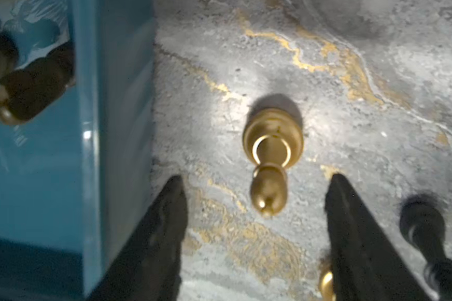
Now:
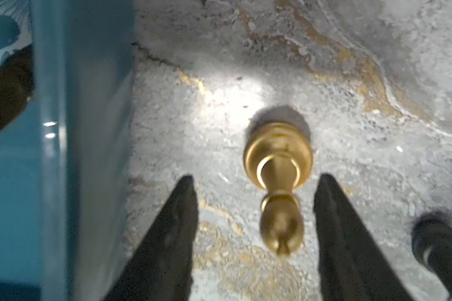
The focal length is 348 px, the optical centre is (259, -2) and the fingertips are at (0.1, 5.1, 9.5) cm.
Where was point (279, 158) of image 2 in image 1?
[272, 138]
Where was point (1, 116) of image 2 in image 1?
[46, 96]
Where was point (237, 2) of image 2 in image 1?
[234, 3]
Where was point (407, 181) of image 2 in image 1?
[392, 164]
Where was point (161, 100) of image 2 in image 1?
[173, 89]
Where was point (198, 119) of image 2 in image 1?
[204, 106]
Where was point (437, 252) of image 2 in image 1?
[420, 229]
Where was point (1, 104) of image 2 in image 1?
[46, 86]
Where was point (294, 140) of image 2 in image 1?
[286, 124]
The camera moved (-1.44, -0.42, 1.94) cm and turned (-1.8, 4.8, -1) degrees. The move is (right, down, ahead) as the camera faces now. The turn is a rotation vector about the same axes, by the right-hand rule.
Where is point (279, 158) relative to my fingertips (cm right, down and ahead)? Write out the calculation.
In image 1: (272, 138)
Lens distortion: small
Corrected for the turn = (272, 138) rotated by (1.8, -4.8, 1) degrees = (241, 125)
Disparity in x = 241 - 279 = -38 px
Pixels from centre = 241 - 259 = -18 px
Depth = (focal length * move right - pixels from centre * move ahead) / disparity = (348 * (-1.44) - (-18) * 1.94) / (-38) = (-501.12 - (-34.92)) / (-38) = -466.2 / (-38) = 12.3 cm
Right of the camera ≈ 0.7 cm
Down from the camera ≈ 5.3 cm
Offset = (right, down, depth) - fingertips = (0.7, 5.3, 12.3) - (0.1, 5.1, 9.5) = (0.6, 0.2, 2.8) cm
Between the fingers? no
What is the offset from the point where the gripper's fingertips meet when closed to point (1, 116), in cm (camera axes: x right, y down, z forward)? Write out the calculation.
In image 1: (46, 96)
Lens distortion: small
Corrected for the turn = (46, 96) rotated by (1.8, -4.8, 1) degrees = (4, 85)
Disparity in y = 85 - 116 = -31 px
Pixels from centre = 85 - (-2) = 87 px
Depth = (focal length * move down - pixels from centre * move ahead) / disparity = (348 * (-0.42) - 87 * 1.94) / (-31) = (-146.16 - 168.78) / (-31) = -314.94 / (-31) = 10.2 cm
Right of the camera ≈ -7.6 cm
Down from the camera ≈ 3.3 cm
Offset = (right, down, depth) - fingertips = (-7.6, 3.3, 10.2) - (0.1, 5.1, 9.5) = (-7.7, -1.8, 0.7) cm
Between the fingers? no
